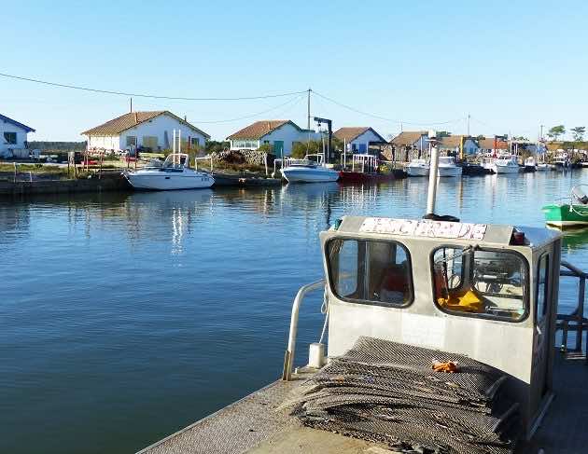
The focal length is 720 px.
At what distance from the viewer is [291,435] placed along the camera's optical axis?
5965 millimetres

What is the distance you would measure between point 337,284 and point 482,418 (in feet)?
6.87

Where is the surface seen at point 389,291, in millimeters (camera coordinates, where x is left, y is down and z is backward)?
(-914, 616, -6852)

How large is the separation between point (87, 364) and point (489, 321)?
8361 mm

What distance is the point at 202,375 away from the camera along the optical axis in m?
12.1

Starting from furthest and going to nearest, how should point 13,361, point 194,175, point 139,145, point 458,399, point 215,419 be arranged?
1. point 139,145
2. point 194,175
3. point 13,361
4. point 215,419
5. point 458,399

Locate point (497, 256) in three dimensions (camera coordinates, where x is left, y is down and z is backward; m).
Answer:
(-1.80, 0.26, -6.34)

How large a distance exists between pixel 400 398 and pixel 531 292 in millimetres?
1533

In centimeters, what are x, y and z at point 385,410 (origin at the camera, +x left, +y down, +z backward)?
(-71, 144, -560)

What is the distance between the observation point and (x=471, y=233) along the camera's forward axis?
6.18 metres

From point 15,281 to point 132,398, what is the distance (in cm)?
1031

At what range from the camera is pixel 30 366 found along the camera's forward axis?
12359mm

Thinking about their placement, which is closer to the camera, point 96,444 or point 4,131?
point 96,444

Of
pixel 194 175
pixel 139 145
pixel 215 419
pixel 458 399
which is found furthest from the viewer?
pixel 139 145

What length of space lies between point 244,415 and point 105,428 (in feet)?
13.0

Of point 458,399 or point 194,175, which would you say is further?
point 194,175

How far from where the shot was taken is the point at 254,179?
63.4 m

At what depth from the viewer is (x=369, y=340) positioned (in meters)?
6.68

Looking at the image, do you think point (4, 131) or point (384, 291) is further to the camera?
point (4, 131)

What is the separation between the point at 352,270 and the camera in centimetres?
696

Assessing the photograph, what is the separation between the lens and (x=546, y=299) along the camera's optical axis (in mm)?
6777

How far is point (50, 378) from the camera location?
1191 cm

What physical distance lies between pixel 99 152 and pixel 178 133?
9915 millimetres
